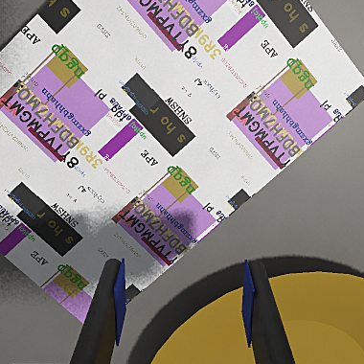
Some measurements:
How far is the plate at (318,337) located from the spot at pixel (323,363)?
about 1.9 centimetres

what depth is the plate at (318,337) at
about 27.3 centimetres

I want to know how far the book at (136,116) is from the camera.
about 21.4 centimetres

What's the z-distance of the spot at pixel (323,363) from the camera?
about 27.8 centimetres

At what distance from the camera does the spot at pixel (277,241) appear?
about 25.8 centimetres

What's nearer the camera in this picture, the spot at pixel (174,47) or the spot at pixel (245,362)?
the spot at pixel (174,47)

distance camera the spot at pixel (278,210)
about 25.2 centimetres

